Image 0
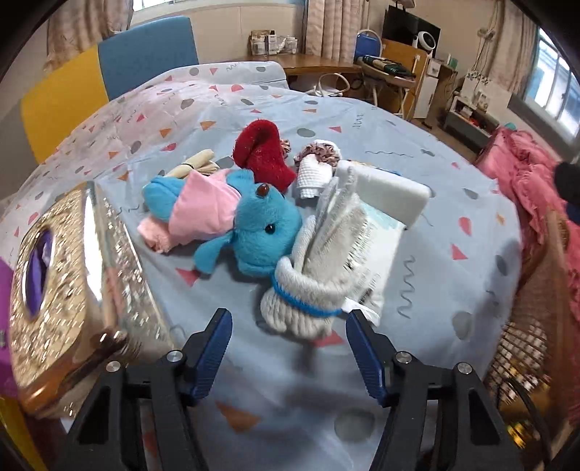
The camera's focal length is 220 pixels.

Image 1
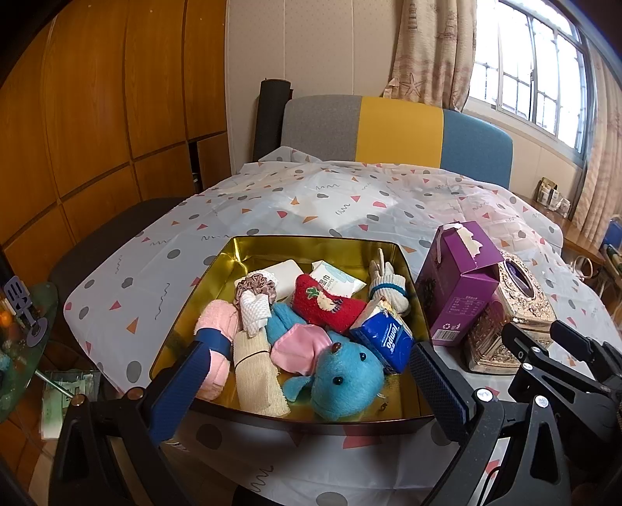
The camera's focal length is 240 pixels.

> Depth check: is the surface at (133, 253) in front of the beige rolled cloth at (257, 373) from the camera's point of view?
no
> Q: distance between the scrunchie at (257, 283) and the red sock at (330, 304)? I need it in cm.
9.2
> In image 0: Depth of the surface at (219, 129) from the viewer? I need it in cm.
32.5
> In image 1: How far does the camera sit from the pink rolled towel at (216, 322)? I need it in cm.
25.7
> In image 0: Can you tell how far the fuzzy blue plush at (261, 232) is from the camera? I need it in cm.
16.8
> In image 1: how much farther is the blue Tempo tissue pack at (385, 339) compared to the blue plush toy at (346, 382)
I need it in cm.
4.1
